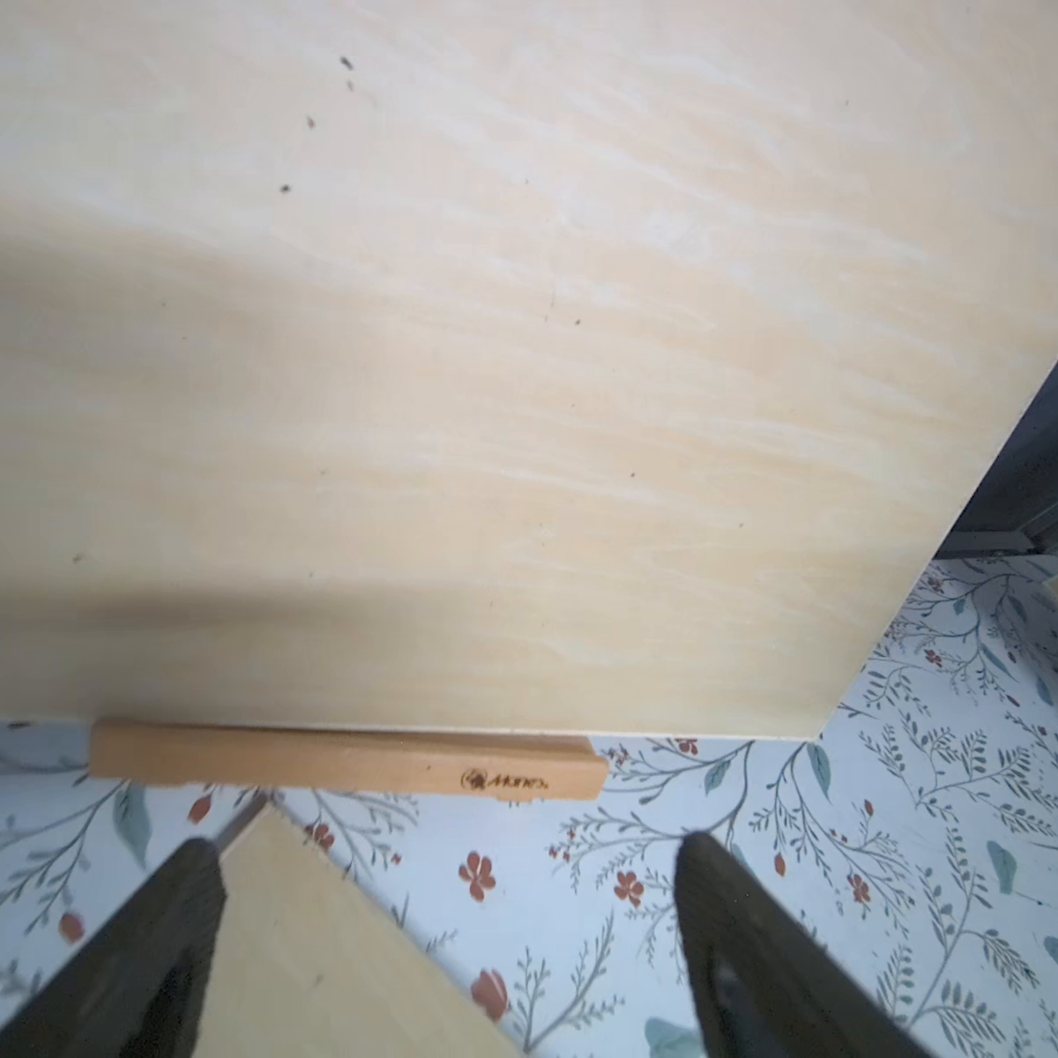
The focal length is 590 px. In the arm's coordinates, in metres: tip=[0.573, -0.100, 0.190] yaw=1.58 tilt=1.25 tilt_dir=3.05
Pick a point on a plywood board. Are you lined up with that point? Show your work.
Plywood board: pixel (323, 982)
Where the gripper would land if it went straight down: (308, 1015)
Error right in the image ≈ 0.004 m
Error up in the image ≈ 0.009 m
Image right, in the arm's axes = (cos(yaw), sin(yaw)) = (cos(1.58), sin(1.58)) = (-0.009, 1.000)
Image up, in the arm's axes = (-sin(yaw), cos(yaw)) = (-1.000, -0.009)
Move = error right · image right + error up · image up = 0.004 · (-0.009, 1.000) + 0.009 · (-1.000, -0.009) = (-0.009, 0.004) m
New position = tip + move = (0.573, -0.100) + (-0.009, 0.004) = (0.564, -0.096) m
Length of the move = √((-0.009)² + 0.004²) = 0.010 m
Lined up (within 0.02 m)? 0.010 < 0.02, so yes
